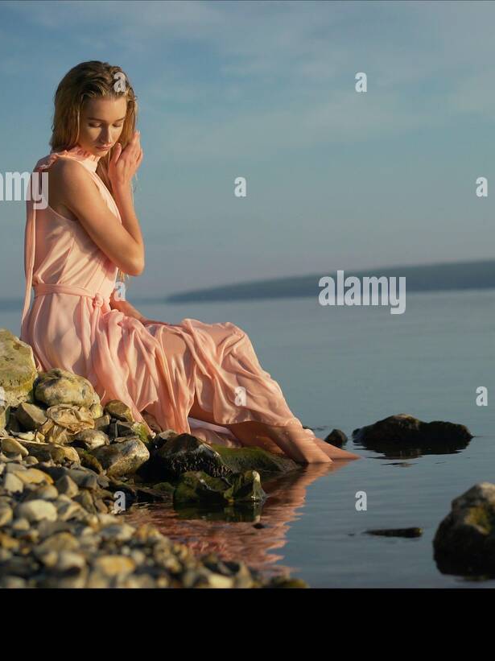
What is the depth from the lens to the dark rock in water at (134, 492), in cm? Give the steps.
Edges: (107, 489), (169, 499)
Real size across the view ~ 37.9 cm
Size in pixels = sqrt((169 - 107)**2 + (499 - 489)**2) = 63 px
Focal length ~ 1090 px
Depth = focal length * real size / size in pixels = 1090 * 37.9 / 63 = 655.7 cm
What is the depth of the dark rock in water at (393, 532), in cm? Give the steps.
Edges: (364, 533), (423, 533)
Real size across the view ~ 30.4 cm
Size in pixels = 423 - 364 = 59 px
Depth = focal length * real size / size in pixels = 1090 * 30.4 / 59 = 561.6 cm
